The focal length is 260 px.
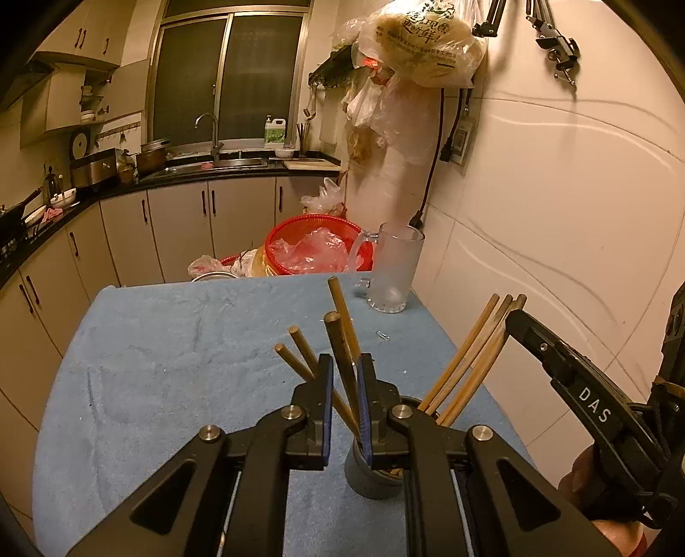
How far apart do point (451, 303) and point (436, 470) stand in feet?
1.928

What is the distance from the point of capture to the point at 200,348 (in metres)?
0.348

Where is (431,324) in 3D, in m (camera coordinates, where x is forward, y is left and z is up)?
(0.468, -0.167, -0.057)

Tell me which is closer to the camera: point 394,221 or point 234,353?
point 234,353

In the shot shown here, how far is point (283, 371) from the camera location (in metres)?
0.344

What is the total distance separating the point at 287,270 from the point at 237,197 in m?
0.822

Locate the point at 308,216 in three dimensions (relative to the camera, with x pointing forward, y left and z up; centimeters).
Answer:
(89.2, 11.9, 27.4)

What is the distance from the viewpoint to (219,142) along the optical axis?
1512mm

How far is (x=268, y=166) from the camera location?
4.174ft

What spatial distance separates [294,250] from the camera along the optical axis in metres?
0.674

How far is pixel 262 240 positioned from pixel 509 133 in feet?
4.368

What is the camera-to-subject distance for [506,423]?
0.295 m

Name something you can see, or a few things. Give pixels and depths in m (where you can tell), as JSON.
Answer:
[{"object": "grey holder", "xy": [371, 471]}, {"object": "blue towel", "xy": [171, 351], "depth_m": 0.330}]

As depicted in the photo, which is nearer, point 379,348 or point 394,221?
point 379,348

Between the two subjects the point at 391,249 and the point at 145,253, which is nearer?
the point at 391,249

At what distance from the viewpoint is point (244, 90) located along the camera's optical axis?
1.355 meters

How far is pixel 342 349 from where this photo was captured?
0.113m

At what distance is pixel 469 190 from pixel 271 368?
516 millimetres
